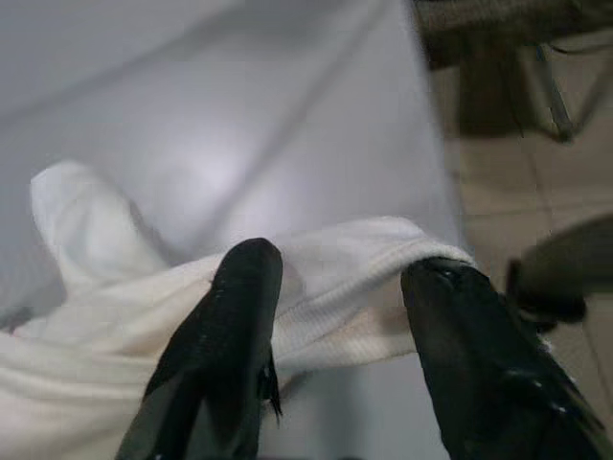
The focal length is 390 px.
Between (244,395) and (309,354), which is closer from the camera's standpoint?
(244,395)

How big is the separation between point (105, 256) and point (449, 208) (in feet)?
0.532

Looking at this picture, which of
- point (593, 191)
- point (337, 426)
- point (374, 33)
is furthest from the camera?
point (593, 191)

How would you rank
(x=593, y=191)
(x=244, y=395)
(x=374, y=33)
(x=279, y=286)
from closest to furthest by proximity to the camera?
(x=244, y=395) → (x=279, y=286) → (x=374, y=33) → (x=593, y=191)

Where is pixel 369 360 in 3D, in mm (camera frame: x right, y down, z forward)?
(17, 35, 109)

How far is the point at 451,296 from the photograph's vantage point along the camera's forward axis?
2.91 inches

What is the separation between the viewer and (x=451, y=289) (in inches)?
2.96

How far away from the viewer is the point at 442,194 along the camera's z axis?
18.8cm

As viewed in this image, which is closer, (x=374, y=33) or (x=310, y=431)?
(x=310, y=431)

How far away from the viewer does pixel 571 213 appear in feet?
2.858

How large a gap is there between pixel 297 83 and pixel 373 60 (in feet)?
0.152

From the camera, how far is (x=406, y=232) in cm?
10.5

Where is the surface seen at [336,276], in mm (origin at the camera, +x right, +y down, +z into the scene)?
(8, 11, 104)

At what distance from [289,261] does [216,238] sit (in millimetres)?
107

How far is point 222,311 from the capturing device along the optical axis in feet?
0.227

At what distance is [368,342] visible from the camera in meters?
0.108

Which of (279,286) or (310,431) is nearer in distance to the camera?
(279,286)

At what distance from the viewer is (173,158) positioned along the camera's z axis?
0.238 m

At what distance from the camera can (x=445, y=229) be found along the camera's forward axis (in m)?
0.182

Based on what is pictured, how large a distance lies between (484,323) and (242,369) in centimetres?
4.1

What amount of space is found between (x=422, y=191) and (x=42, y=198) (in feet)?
0.626

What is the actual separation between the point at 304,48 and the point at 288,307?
192mm

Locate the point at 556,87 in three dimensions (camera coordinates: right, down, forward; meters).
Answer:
(0.634, -0.371, 0.976)
